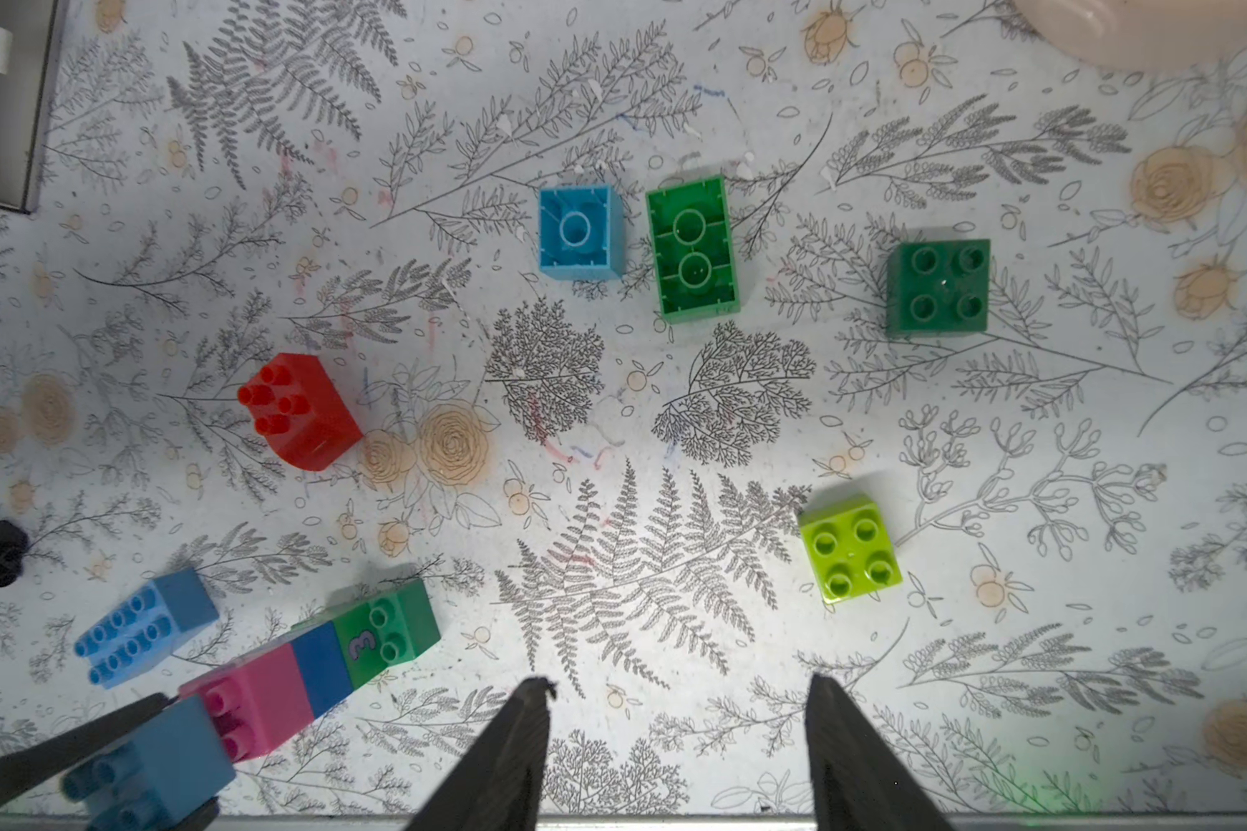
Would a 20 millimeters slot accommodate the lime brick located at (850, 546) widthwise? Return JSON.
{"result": false}
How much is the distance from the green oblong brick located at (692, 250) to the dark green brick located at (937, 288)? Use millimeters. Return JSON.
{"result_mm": 94}
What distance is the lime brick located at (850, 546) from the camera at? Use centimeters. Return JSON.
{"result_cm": 19.1}
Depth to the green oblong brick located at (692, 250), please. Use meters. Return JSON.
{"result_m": 0.196}
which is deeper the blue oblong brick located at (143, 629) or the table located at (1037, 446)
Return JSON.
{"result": "blue oblong brick"}
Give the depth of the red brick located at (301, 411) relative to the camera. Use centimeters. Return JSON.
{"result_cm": 23.0}
